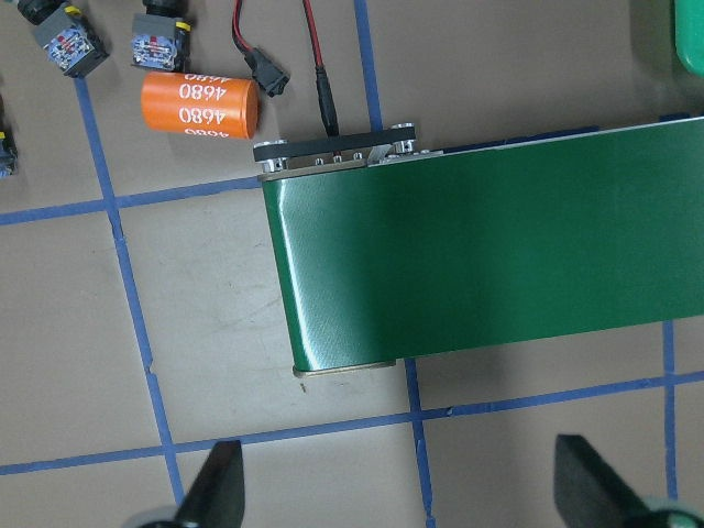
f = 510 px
Input: Range to the surface at 625,494? (Unit: cm)
Output: Approx. 11 centimeters
Input: What's the z-distance of the surface at 465,215 from the camera? (Unit: cm)
Output: Approx. 38 centimeters
Input: Please report the distance between the lens and the surface at 498,433. (Unit: cm)
Output: Approx. 49 centimeters
Input: Tell me how far into the scene the surface at 606,135 sits, measured from the camera. (Unit: cm)
Output: Approx. 37 centimeters
Input: What depth would a depth sensor at the camera report for the surface at 602,407? (Unit: cm)
Output: Approx. 49 centimeters
Input: From where this photo was taken, how far away is the surface at 152,246? (Unit: cm)
Output: Approx. 45 centimeters
Input: Give the 3D distance separating the surface at 606,135 and the surface at 498,433. (Unit: cm)
Output: Approx. 29 centimeters
